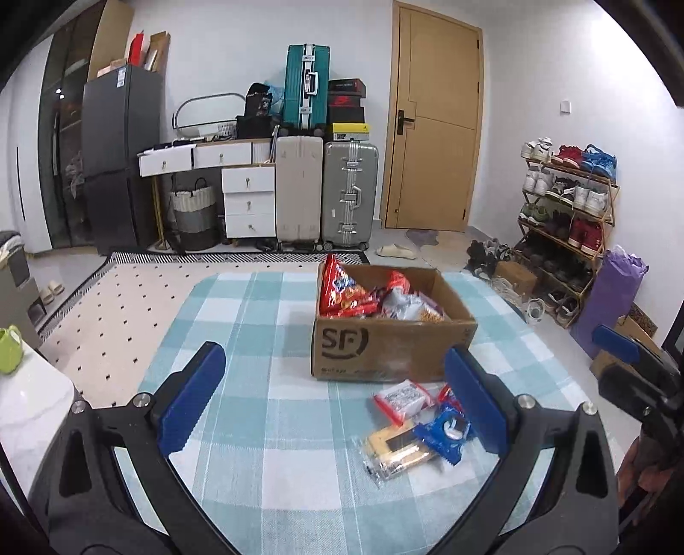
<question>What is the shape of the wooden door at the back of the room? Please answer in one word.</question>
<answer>Rectangular</answer>
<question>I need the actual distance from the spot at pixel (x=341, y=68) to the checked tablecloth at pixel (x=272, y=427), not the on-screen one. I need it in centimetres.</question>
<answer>236 centimetres</answer>
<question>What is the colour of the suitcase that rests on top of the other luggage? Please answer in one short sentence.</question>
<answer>The suitcase is teal.</answer>
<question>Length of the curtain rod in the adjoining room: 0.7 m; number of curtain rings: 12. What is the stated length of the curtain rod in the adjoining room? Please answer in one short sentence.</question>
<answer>The stated length of the curtain rod is 0.7 m.</answer>
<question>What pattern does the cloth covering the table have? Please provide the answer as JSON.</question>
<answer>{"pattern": "checked"}</answer>
